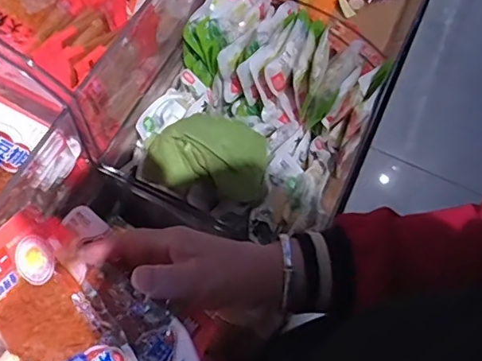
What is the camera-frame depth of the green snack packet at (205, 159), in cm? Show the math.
Opposite edges: (149, 142), (267, 168)
Real size across the line of sight: about 13.1 cm
Size in the image = sqrt((267 - 149)^2 + (168 - 142)^2) = 121 px
Focal length: about 500 px
Distance = focal length * real size / size in the image = 500 * 13.1 / 121 = 54.1 cm
